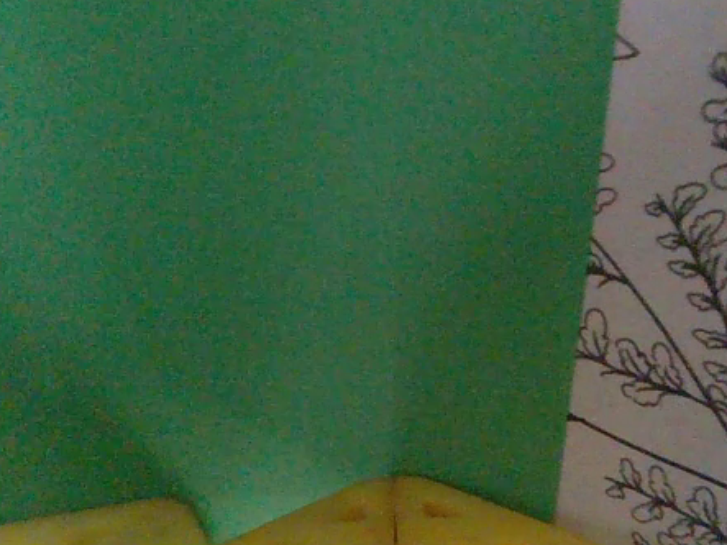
Query: So how far away from us is the paper plane at (268, 164) in this picture?
A: 8.0 centimetres
B: 5.5 centimetres
Result: A
Query: camera to point (529, 317) distance pls
A: 7.0 centimetres
B: 3.2 centimetres
Result: A
Query: What is the depth value of point (299, 220)?
A: 8.0 centimetres
B: 4.3 centimetres
Result: A
Query: Checking: how far is point (614, 475) from my camera right now?
A: 32.4 centimetres
B: 7.1 centimetres
C: 15.1 centimetres
D: 3.3 centimetres
Result: B
Query: What's the distance to point (281, 342) from the camera position?
A: 8.7 centimetres
B: 17.1 centimetres
Result: A
Query: depth of point (345, 135)
A: 13.2 centimetres
B: 7.4 centimetres
C: 41.9 centimetres
D: 23.5 centimetres
Result: B
Query: Tell me the distance between the paper plane at (268, 164) and point (345, 135).
Result: 1.2 centimetres.
Query: what depth is point (30, 481) at
A: 4.1 centimetres
B: 9.5 centimetres
C: 6.2 centimetres
D: 14.5 centimetres
Result: B
